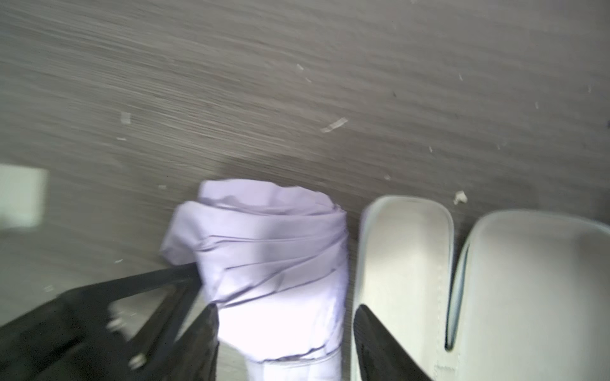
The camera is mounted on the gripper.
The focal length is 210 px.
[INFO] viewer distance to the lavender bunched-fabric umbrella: 0.141 meters
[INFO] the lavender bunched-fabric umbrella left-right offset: 0.021 meters left
